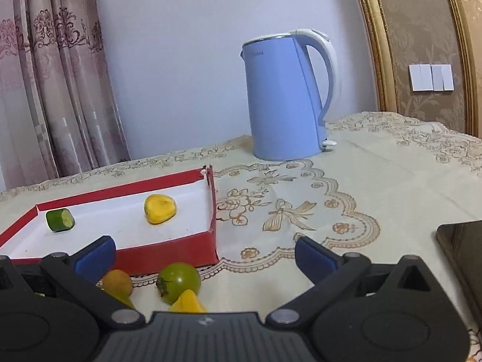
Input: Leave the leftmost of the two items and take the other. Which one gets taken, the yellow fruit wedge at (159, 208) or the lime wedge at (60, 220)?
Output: the yellow fruit wedge
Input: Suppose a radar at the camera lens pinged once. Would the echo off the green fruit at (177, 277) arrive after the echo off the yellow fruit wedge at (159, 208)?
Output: no
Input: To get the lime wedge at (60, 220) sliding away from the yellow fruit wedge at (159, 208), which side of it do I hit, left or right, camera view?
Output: right
